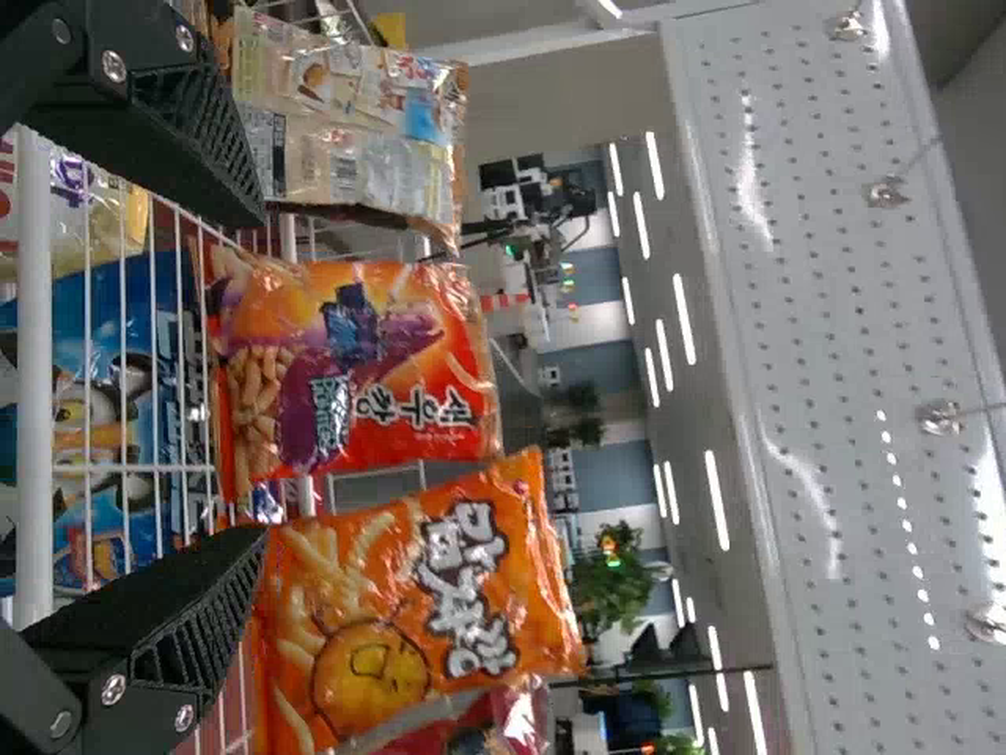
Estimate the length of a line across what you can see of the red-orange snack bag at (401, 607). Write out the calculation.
True span ≈ 21.1 cm
Edge pixels: (258, 652), (559, 558)
Span in the image = sqrt((559 - 258)^2 + (652 - 558)^2) = 315 px
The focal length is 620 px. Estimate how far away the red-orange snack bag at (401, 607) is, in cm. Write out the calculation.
Distance from the camera = focal length * true span / span in the image = 620 * 21.1 / 315 = 41.5 cm
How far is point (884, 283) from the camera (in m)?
0.46
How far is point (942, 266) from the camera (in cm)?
45.8
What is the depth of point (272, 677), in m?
0.38
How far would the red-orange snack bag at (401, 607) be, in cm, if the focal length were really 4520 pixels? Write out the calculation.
Distance from the camera = focal length * true span / span in the image = 4520 * 21.1 / 315 = 302.8 cm
